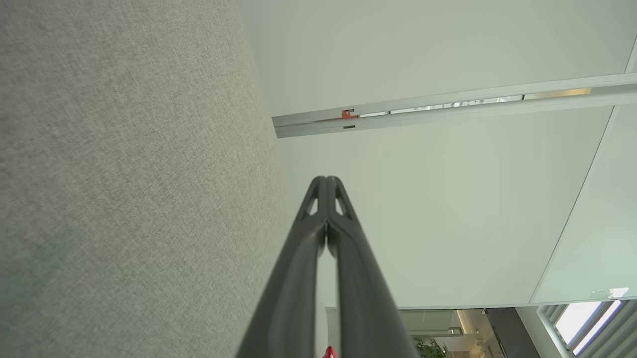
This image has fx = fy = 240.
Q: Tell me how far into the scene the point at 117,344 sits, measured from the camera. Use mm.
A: Approx. 135 mm.
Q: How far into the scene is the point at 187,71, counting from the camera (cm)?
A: Approx. 21.3 cm.
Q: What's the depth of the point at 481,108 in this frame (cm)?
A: Approx. 66.7 cm.
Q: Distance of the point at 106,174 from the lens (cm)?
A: Approx. 13.7 cm.
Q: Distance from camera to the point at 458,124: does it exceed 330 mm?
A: Yes.
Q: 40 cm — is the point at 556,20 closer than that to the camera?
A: No.
